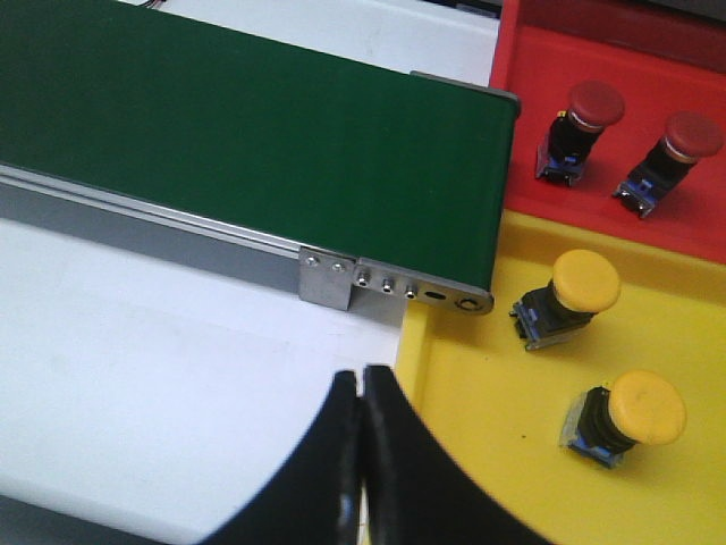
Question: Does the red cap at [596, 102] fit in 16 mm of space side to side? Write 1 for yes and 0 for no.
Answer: 0

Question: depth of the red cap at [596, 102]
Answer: Roughly 371 mm.

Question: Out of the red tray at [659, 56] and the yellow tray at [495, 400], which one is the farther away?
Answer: The red tray is the more distant one.

